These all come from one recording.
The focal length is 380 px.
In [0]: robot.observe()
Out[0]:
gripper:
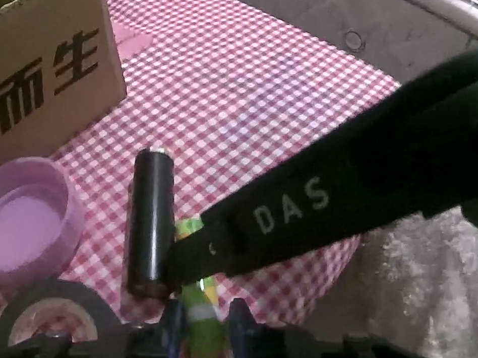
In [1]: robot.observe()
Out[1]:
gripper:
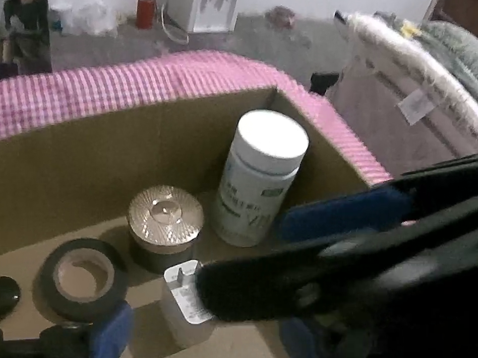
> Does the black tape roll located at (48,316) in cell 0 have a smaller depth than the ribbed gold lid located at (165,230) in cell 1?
yes
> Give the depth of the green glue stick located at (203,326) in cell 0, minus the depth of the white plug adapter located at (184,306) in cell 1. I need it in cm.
-9 cm
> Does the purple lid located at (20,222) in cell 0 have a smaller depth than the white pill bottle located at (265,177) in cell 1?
yes
